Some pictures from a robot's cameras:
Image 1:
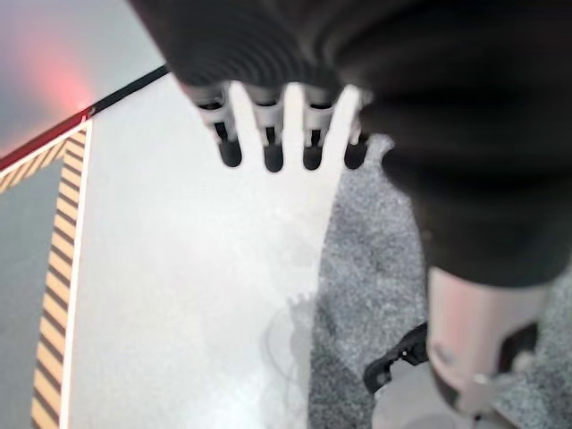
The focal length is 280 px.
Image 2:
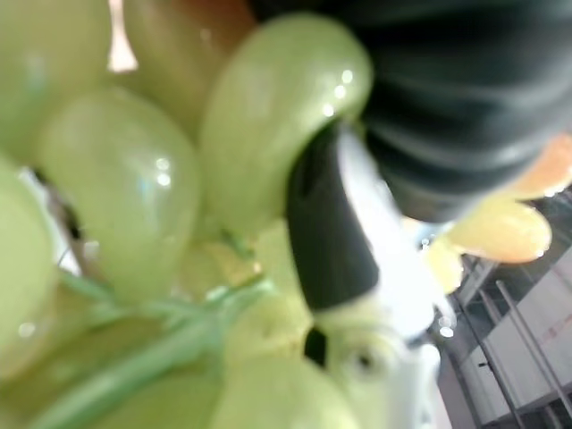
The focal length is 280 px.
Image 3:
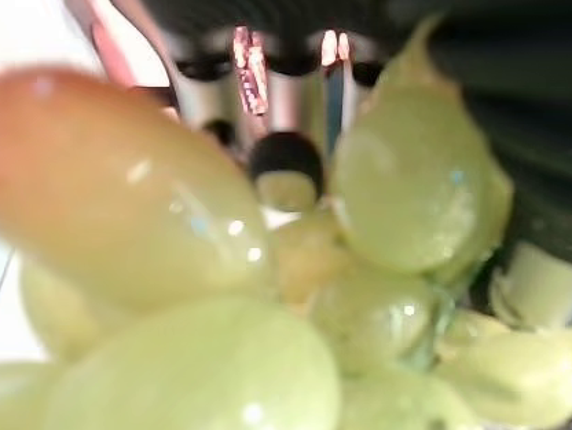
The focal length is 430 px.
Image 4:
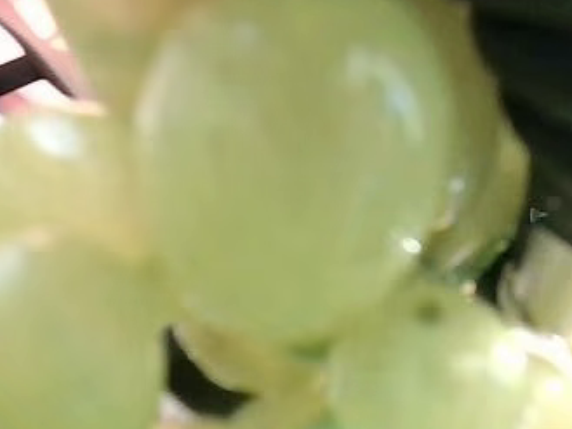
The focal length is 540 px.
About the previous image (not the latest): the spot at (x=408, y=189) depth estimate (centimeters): 6.6
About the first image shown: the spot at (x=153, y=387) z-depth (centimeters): 58.0
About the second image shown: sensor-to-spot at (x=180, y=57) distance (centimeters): 6.2
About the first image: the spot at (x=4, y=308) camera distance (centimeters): 74.2
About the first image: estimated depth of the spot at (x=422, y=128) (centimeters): 6.1
